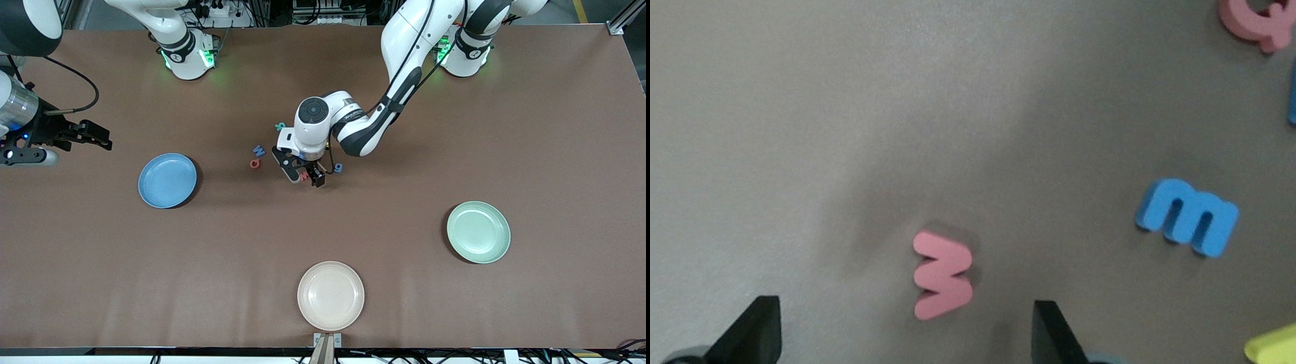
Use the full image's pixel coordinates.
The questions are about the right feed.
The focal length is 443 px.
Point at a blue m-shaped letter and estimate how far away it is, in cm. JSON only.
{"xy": [1188, 214], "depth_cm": 18.3}
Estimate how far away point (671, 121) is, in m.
0.189
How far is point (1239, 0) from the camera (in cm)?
18.4
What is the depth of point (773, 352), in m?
0.146
